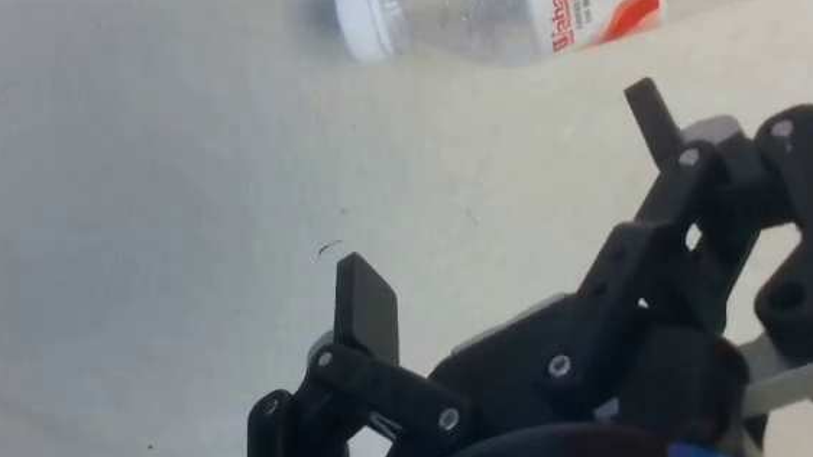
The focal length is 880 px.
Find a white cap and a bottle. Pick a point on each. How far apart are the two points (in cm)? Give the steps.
White cap: pixel (359, 9), depth ≈ 34.5 cm
Bottle: pixel (501, 7), depth ≈ 32.7 cm
Offset in the image plane ≈ 5.3 cm
Depth offset = 34.5 - 32.7 = 1.8 cm
Straight-line distance = √(offset in the image plane² + depth offset²) = √(5.3² + 1.8²) = 5.6 cm
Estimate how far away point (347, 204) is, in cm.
46.0
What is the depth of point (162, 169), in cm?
44.3
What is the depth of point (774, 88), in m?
0.420
